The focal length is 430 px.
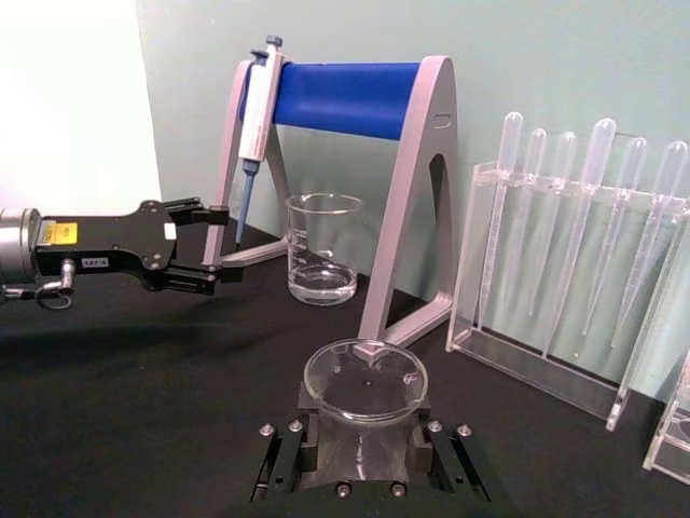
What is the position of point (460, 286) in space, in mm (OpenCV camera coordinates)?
(113, 26, 404)

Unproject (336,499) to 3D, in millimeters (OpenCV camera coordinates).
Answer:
(-1, 56, 99)

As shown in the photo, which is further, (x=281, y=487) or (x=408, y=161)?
(x=408, y=161)

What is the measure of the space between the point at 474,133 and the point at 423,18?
13.3 centimetres

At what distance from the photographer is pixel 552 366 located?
40.4 centimetres

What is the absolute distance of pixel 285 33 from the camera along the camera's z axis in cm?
59.5

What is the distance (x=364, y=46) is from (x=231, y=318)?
354 millimetres

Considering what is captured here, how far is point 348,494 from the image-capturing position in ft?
0.335

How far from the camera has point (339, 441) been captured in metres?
0.138

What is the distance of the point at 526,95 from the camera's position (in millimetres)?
387

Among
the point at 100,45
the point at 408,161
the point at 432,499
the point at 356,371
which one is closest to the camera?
the point at 432,499

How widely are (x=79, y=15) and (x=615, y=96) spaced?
0.959 metres

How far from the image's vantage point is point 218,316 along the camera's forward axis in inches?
18.58

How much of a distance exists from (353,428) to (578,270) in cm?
33.5

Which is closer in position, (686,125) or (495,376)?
(686,125)

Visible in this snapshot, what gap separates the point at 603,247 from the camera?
37.0 centimetres

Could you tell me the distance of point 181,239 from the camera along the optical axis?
71.2 cm

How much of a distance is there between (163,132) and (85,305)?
0.593m

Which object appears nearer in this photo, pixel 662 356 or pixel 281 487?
pixel 281 487

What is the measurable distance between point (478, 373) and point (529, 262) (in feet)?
0.399

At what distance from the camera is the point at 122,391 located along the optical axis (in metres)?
0.355

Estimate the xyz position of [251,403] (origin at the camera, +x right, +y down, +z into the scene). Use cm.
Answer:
(-7.4, 11.8, 34.8)

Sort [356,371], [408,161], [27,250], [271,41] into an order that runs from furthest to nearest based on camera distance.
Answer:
1. [271,41]
2. [408,161]
3. [27,250]
4. [356,371]
